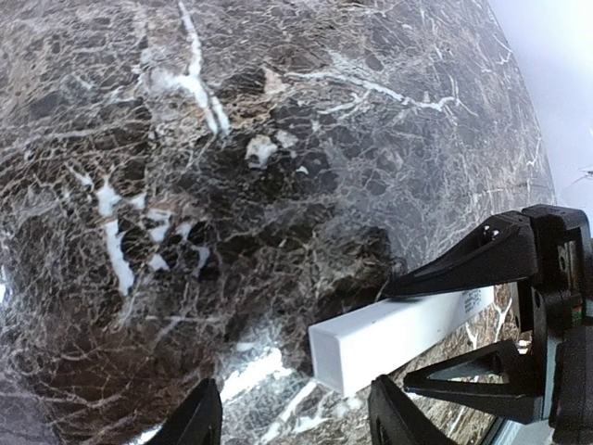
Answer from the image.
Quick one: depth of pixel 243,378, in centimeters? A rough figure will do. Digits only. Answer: 12
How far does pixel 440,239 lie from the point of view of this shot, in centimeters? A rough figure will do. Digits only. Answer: 20
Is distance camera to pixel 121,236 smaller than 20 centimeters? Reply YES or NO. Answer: YES.
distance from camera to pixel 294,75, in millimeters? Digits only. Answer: 148
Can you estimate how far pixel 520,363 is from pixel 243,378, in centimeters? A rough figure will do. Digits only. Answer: 15
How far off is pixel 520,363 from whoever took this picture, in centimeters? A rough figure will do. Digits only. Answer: 13
